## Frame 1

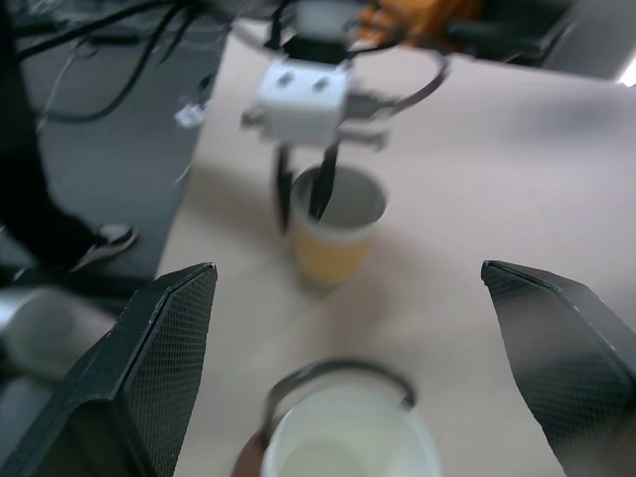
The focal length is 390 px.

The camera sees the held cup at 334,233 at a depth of 275 mm.
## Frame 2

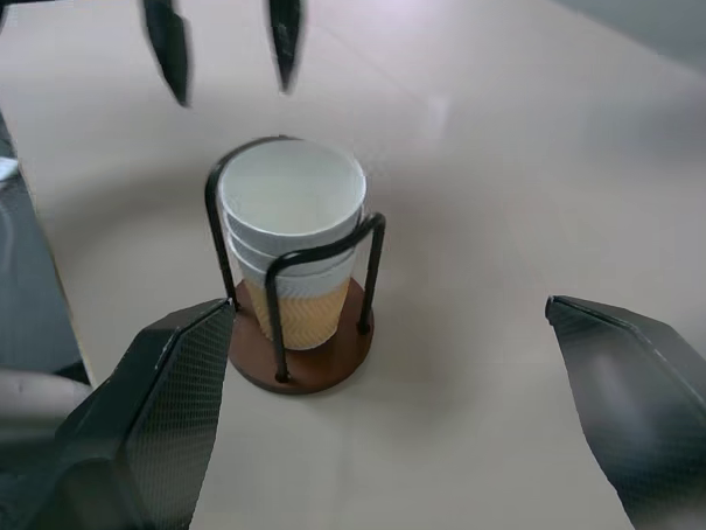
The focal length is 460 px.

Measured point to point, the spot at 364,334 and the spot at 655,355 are 239 mm apart.
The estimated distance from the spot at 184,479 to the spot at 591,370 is 74 mm.
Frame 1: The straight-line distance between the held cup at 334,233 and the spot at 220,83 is 327 mm.
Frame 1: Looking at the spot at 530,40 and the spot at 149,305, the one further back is the spot at 530,40.
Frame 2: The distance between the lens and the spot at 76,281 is 325 mm.
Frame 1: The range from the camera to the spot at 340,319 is 317 mm.
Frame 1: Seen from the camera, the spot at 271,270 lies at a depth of 334 mm.
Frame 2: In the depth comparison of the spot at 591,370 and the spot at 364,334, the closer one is the spot at 591,370.
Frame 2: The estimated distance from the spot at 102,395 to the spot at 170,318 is 23 mm.
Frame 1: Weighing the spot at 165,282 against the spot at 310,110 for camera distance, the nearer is the spot at 165,282.
